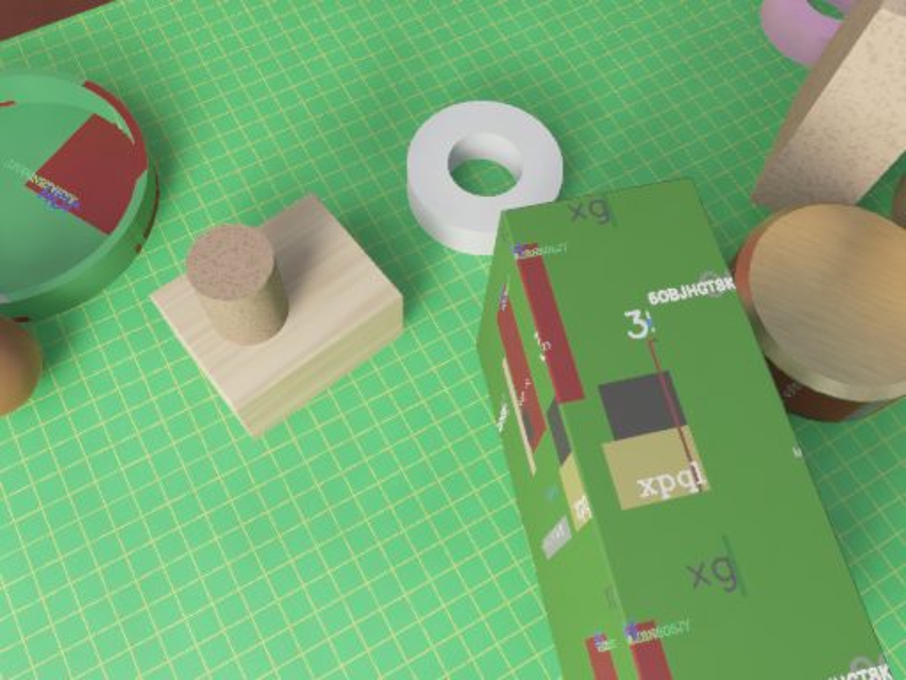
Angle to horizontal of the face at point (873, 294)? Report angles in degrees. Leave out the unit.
0
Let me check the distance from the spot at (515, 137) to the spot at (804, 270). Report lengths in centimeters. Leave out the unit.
12.9
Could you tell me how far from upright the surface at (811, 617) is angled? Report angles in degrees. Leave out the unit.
90
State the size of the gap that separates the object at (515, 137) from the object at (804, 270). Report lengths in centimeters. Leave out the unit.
7.5
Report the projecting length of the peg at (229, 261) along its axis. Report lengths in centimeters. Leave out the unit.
3.6
